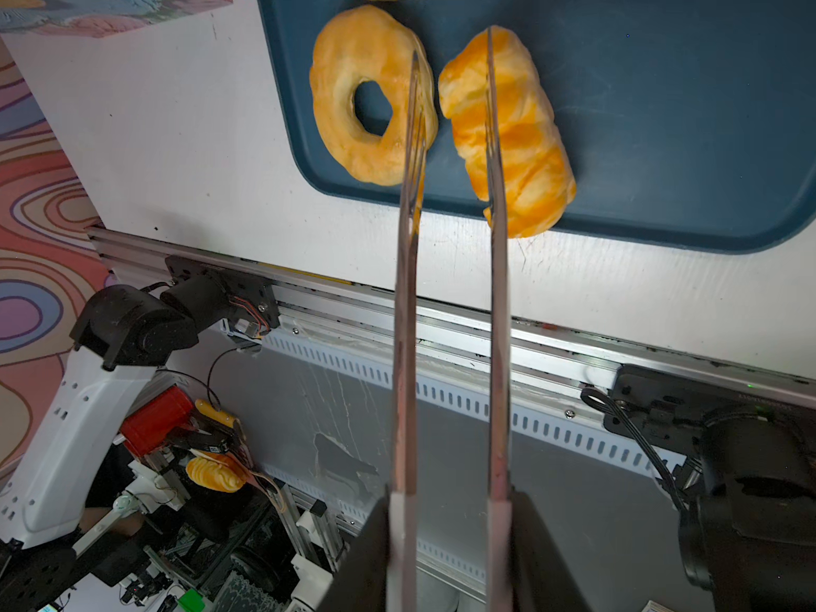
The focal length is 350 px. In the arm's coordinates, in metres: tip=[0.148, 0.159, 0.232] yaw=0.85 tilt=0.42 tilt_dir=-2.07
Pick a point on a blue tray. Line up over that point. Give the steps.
Blue tray: pixel (718, 103)
Going straight down, the gripper lands at: (570, 233)
Gap right in the picture ≈ 0.067 m
Gap up in the picture ≈ 0.083 m
Picture right, in the arm's axes = (cos(yaw), sin(yaw)) = (cos(0.85), sin(0.85)) = (0.660, 0.751)
Picture up, in the arm's axes = (-sin(yaw), cos(yaw)) = (-0.751, 0.660)
Move = gap right · picture right + gap up · picture up = 0.067 · (0.660, 0.751) + 0.083 · (-0.751, 0.660) = (-0.018, 0.105) m
Target = tip + move = (0.148, 0.159) + (-0.018, 0.105) = (0.130, 0.264) m
Length of the move = √((-0.018)² + 0.105²) = 0.107 m
Lined up already (within 0.02 m)? 0.107 ≥ 0.02, so no
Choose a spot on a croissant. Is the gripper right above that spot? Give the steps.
Croissant: pixel (539, 180)
Going straight down, the gripper lands at: (570, 233)
Gap right in the picture ≈ -0.020 m
Gap up in the picture ≈ 0.045 m
Picture right, in the arm's axes = (cos(yaw), sin(yaw)) = (cos(0.85), sin(0.85)) = (0.660, 0.751)
Picture up, in the arm's axes = (-sin(yaw), cos(yaw)) = (-0.751, 0.660)
Move = gap right · picture right + gap up · picture up = -0.020 · (0.660, 0.751) + 0.045 · (-0.751, 0.660) = (-0.047, 0.015) m
Target = tip + move = (0.148, 0.159) + (-0.047, 0.015) = (0.101, 0.174) m
Length of the move = √((-0.047)² + 0.015²) = 0.049 m
Lined up (within 0.02 m)? 0.049 ≥ 0.02, so no
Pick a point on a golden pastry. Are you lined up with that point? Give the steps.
Golden pastry: pixel (365, 46)
Going straight down, the gripper lands at: (570, 233)
Gap right in the picture ≈ -0.147 m
Gap up in the picture ≈ 0.112 m
Picture right, in the arm's axes = (cos(yaw), sin(yaw)) = (cos(0.85), sin(0.85)) = (0.660, 0.751)
Picture up, in the arm's axes = (-sin(yaw), cos(yaw)) = (-0.751, 0.660)
Move = gap right · picture right + gap up · picture up = -0.147 · (0.660, 0.751) + 0.112 · (-0.751, 0.660) = (-0.181, -0.036) m
Target = tip + move = (0.148, 0.159) + (-0.181, -0.036) = (-0.033, 0.123) m
Length of the move = √((-0.181)² + (-0.036)²) = 0.185 m
Lined up (within 0.02 m)? 0.185 ≥ 0.02, so no
